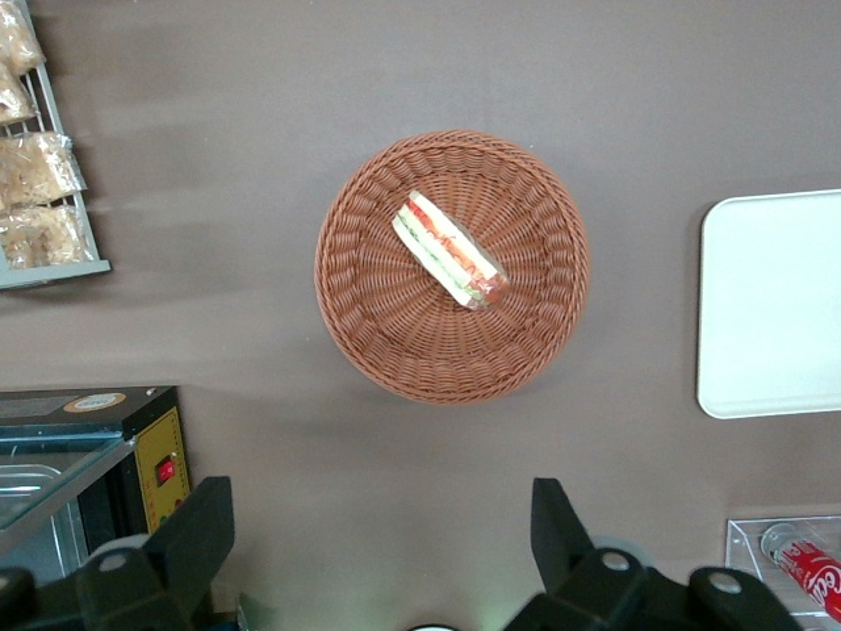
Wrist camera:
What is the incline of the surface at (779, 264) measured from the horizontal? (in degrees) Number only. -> 0
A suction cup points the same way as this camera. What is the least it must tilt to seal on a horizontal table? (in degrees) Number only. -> 11
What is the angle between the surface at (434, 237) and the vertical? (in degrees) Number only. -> 47
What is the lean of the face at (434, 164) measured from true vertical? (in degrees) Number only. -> 34
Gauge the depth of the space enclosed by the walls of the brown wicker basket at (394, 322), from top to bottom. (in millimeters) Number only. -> 45
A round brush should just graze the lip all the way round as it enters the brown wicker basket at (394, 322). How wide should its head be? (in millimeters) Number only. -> 274
